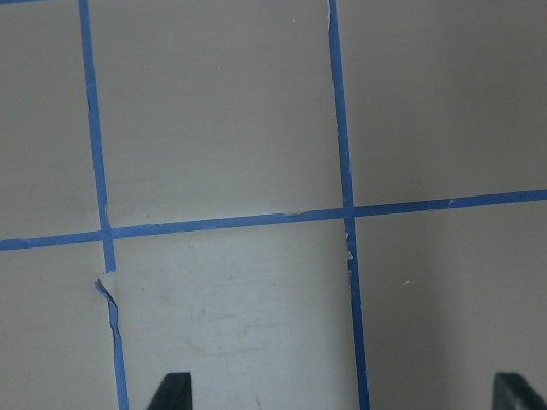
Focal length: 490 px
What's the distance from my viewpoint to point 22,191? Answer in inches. 19.7 inches
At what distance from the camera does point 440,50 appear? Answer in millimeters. 467 millimeters
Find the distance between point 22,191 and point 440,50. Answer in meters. 0.432 meters
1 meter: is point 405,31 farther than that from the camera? no
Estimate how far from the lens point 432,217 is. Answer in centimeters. 47.5 centimeters
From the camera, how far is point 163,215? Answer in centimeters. 49.3 centimeters
